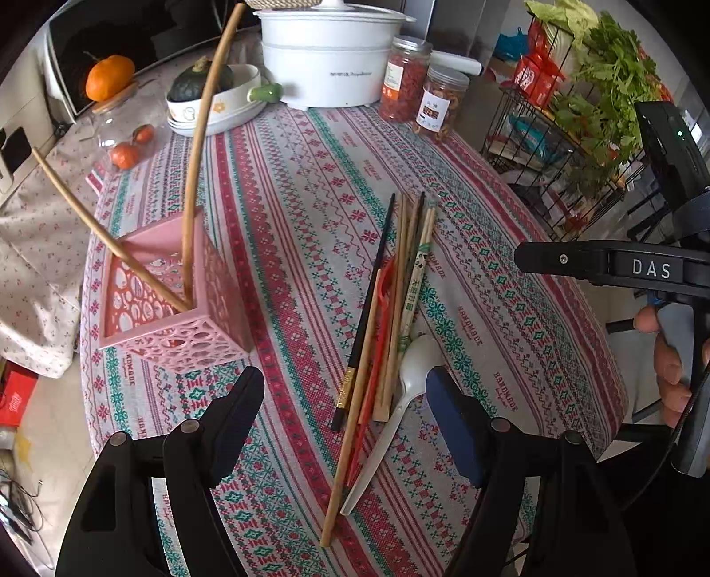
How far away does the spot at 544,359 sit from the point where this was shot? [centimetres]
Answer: 21.7 centimetres
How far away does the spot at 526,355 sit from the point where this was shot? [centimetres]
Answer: 22.1 centimetres
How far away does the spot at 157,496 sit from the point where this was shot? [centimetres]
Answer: 14.5 centimetres
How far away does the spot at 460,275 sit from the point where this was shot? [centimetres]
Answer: 25.8 centimetres
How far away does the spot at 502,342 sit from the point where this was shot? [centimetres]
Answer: 22.8 centimetres
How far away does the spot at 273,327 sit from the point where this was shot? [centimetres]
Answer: 22.2 centimetres
